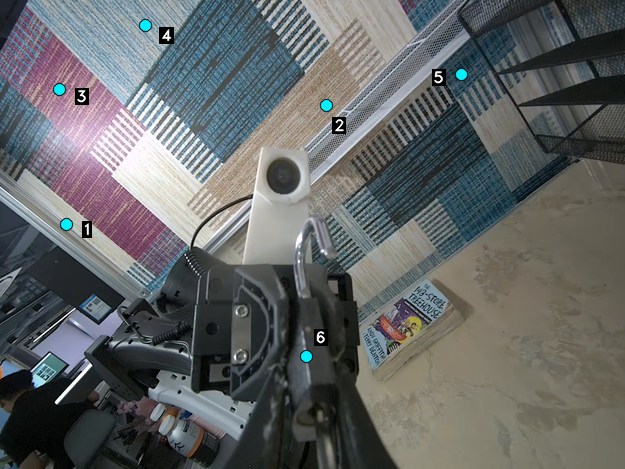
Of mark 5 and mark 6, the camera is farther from mark 5.
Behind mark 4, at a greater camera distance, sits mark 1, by 136 mm.
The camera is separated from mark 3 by 538 mm.
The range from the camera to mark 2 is 564 mm.
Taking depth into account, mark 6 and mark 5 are 663 mm apart.
